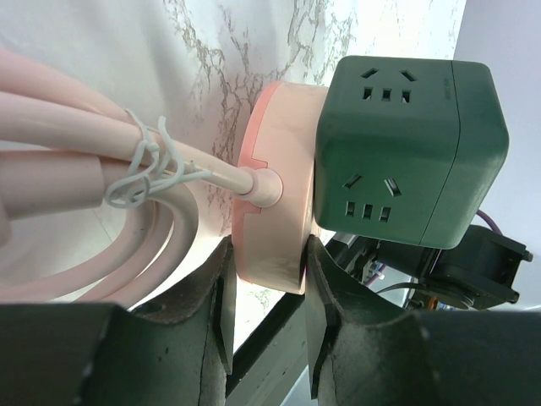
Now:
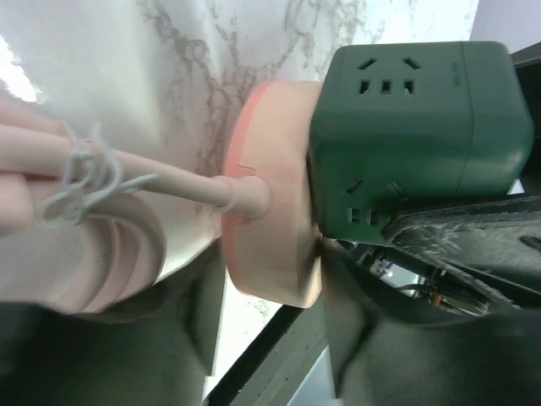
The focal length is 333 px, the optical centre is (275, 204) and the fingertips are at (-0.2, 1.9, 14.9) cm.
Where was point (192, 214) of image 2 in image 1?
[206, 203]
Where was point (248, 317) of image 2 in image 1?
[250, 306]
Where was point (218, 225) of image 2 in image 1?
[227, 214]
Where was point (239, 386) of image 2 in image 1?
[240, 375]
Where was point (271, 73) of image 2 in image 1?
[276, 79]
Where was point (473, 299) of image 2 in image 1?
[461, 293]
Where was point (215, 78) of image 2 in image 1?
[229, 82]
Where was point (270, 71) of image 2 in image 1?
[275, 78]
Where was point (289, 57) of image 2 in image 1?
[291, 67]
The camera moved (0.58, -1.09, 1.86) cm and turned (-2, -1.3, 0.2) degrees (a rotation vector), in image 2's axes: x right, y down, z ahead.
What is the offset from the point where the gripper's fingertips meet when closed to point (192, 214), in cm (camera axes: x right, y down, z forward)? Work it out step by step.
Same point in image 1: (206, 203)
Lens distortion: small
Corrected for the turn = (206, 203) rotated by (2, 1.3, -0.2) degrees = (214, 192)
Shift in x = 214 − 192 = 22 px
Pixels from centre = 214 − 275 = -61 px
Depth = (focal length × move right − pixels from centre × move ahead) / shift = (333 × 0.58 − (-61) × 1.86) / 22 = (193.14 − (-113.46)) / 22 = 306.6 / 22 = 13.9 cm
Right of the camera = (x − centre x) × depth / focal length = (192 − 275) × 13.9 / 333 = -3.5 cm
Down from the camera = (y − centre y) × depth / focal length = (214 − 204) × 13.9 / 333 = 0.4 cm
Offset = (right, down, depth) − fingertips = (-3.5, 0.4, 13.9) − (-0.2, 1.9, 14.9) = (-3.3, -1.5, -1.0) cm
Is that point where the fingertips would close? maybe
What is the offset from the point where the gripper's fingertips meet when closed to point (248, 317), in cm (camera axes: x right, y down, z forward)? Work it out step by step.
Same point in image 1: (250, 306)
Lens distortion: small
Corrected for the turn = (250, 306) rotated by (2, 1.3, -0.2) degrees = (258, 293)
Shift in y = 293 − 317 = -24 px
Pixels from centre = 293 − 204 = 89 px
Depth = (focal length × move down − pixels from centre × move ahead) / shift = (333 × (-1.09) − 89 × 1.86) / (-24) = (-362.97 − 165.54) / (-24) = -528.51 / (-24) = 22.0 cm
Right of the camera = (x − centre x) × depth / focal length = (248 − 275) × 22.0 / 333 = -1.8 cm
Down from the camera = (y − centre y) × depth / focal length = (317 − 204) × 22.0 / 333 = 7.5 cm
Offset = (right, down, depth) − fingertips = (-1.8, 7.5, 22.0) − (-0.2, 1.9, 14.9) = (-1.6, 5.6, 7.1) cm
Is that point where the fingertips would close? no
